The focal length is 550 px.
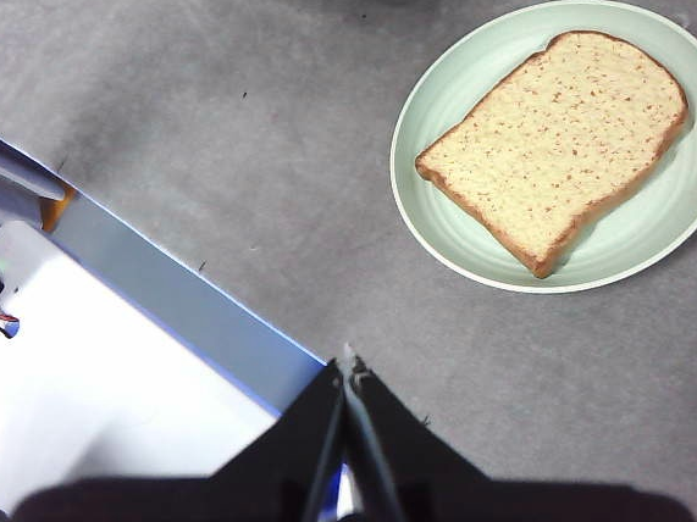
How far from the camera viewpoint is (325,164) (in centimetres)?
42.7

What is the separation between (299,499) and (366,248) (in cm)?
32.5

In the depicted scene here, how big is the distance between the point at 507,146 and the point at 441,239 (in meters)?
0.07

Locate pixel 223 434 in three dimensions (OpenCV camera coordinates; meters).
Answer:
(-0.090, 0.126, 0.396)

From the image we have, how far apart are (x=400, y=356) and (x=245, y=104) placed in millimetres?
262

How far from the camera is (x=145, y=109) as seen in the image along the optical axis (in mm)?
525

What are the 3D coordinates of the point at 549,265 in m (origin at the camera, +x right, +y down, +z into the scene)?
(0.118, 0.003, 0.324)

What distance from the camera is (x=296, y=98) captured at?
0.46 metres

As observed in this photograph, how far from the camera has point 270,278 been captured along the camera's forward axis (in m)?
0.41

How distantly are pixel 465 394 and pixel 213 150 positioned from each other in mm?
294

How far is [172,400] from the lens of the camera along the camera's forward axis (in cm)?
41.9

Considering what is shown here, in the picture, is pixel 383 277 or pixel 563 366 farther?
pixel 383 277

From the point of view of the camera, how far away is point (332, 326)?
1.260 ft

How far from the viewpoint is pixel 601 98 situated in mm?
340

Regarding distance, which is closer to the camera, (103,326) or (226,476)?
(226,476)

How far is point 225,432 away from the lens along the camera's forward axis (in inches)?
15.63

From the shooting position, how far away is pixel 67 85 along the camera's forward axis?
582 millimetres

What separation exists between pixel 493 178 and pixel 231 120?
0.795 ft

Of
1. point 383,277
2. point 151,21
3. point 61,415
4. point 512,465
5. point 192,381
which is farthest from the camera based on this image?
point 151,21

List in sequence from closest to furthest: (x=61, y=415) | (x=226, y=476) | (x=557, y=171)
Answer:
(x=226, y=476) < (x=557, y=171) < (x=61, y=415)

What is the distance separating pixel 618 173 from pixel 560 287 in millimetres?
74

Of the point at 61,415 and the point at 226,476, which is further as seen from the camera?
the point at 61,415

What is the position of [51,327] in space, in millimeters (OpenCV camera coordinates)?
(-260, 59, 484)
